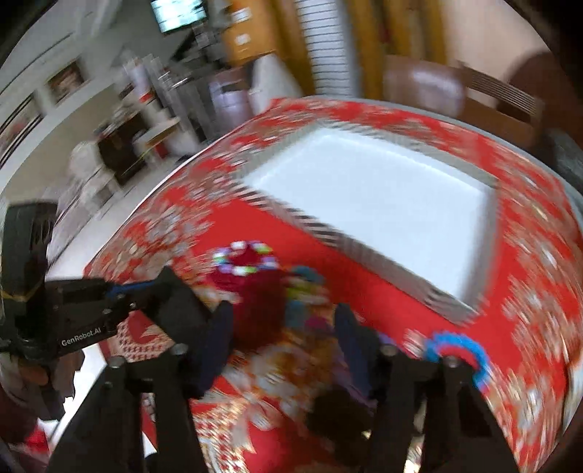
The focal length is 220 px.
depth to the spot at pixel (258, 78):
81.6 centimeters
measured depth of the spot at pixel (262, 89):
85.2 centimeters
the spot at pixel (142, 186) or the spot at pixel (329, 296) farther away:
The spot at pixel (142, 186)
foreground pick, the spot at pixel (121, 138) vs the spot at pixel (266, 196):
The spot at pixel (266, 196)
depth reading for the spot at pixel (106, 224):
207.2 centimeters
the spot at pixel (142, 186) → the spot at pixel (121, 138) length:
102.4 centimeters
